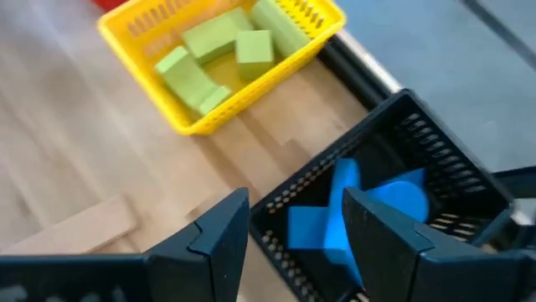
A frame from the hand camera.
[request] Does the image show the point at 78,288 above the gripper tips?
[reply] No.
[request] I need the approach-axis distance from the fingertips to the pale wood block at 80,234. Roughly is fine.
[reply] 7 centimetres.
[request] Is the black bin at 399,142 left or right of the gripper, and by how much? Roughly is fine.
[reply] Right: 10 centimetres.
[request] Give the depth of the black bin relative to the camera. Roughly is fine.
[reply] 23 centimetres.
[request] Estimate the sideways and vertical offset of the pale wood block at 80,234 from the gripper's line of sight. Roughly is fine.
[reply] Left: 16 centimetres, down: 8 centimetres.
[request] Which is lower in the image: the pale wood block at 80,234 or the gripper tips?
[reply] The pale wood block at 80,234.
